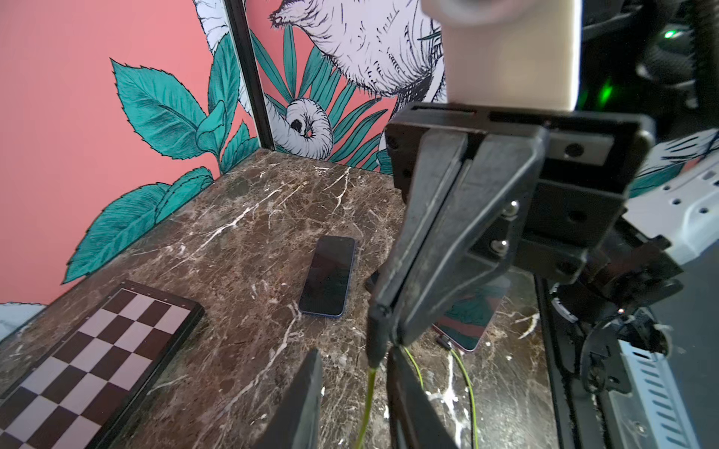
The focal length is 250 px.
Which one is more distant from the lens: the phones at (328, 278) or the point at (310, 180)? The point at (310, 180).
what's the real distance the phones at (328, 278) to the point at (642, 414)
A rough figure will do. 403 mm.
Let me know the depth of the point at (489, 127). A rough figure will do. 102 mm.
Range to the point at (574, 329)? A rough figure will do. 343 mm.
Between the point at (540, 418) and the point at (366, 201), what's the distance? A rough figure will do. 418 mm.
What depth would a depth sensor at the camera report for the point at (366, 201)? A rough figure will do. 569 mm.
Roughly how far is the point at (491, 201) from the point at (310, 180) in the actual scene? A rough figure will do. 574 mm.
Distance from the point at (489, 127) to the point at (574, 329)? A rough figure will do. 387 mm.
